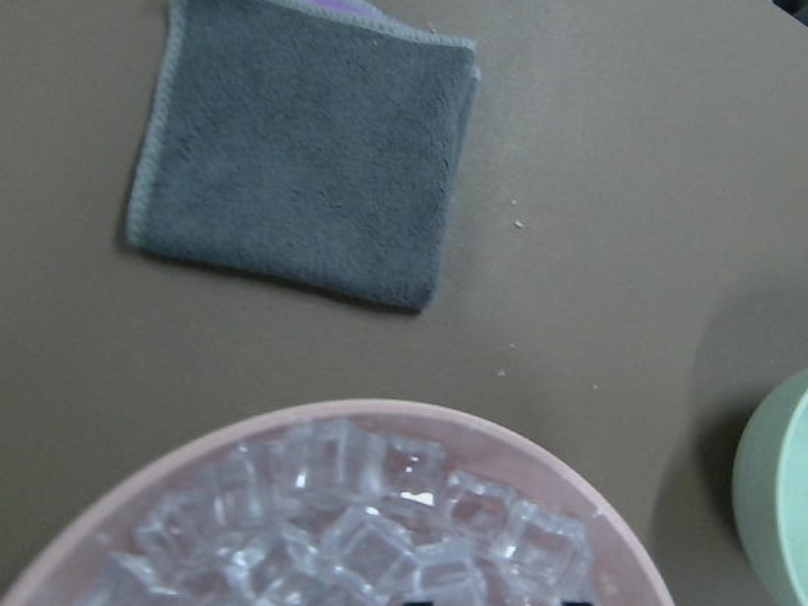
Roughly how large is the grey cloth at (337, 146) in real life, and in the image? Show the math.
True size ≈ 12.2 cm
Opposite edges: (154, 105), (454, 173)
Apparent size = √((454 − 154)² + (173 − 105)²) = 308 px
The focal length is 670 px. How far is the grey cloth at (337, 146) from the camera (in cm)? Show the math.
Distance from the camera = focal length × true size ÷ apparent size = 670 × 12.2 ÷ 308 = 26.5 cm
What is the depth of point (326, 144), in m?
0.28
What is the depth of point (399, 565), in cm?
21.1
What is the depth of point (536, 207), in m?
0.31
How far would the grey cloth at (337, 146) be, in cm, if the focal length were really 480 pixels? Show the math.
Distance from the camera = focal length × true size ÷ apparent size = 480 × 12.2 ÷ 308 = 19.0 cm
